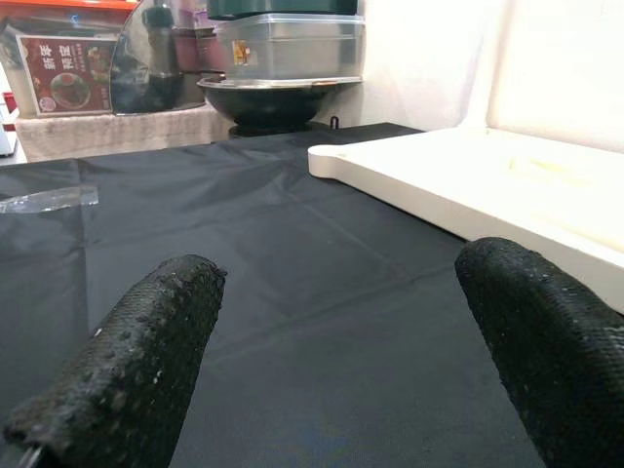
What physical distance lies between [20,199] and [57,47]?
0.712 m

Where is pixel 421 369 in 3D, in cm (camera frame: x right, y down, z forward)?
(6.3, 8.2, 23.1)

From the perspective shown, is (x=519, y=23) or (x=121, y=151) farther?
(x=121, y=151)

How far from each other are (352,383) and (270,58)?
0.811 metres

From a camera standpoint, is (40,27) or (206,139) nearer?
(40,27)

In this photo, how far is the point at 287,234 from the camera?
39.8cm

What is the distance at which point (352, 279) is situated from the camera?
323 millimetres

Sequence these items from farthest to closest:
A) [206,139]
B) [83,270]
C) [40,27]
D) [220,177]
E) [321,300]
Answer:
[206,139], [40,27], [220,177], [83,270], [321,300]

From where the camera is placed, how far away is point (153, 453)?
0.215ft

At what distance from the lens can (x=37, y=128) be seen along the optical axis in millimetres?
985

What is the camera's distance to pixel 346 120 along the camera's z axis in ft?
3.514

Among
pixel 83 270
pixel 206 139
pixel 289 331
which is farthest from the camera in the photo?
pixel 206 139

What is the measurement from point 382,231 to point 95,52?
99.1 centimetres

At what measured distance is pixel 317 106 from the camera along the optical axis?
3.300 ft

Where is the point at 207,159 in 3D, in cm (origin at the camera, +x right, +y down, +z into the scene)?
(-18.1, -12.0, 65.8)

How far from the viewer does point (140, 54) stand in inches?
42.12

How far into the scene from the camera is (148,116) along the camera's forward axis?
1098 millimetres

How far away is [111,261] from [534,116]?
0.685 metres

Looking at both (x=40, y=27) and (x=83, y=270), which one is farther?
(x=40, y=27)

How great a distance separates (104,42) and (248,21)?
416 millimetres

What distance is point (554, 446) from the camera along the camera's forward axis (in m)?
0.069

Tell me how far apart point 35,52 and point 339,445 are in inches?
46.12

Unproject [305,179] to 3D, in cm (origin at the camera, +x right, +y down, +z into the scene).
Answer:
(-1.3, -7.3, 56.1)
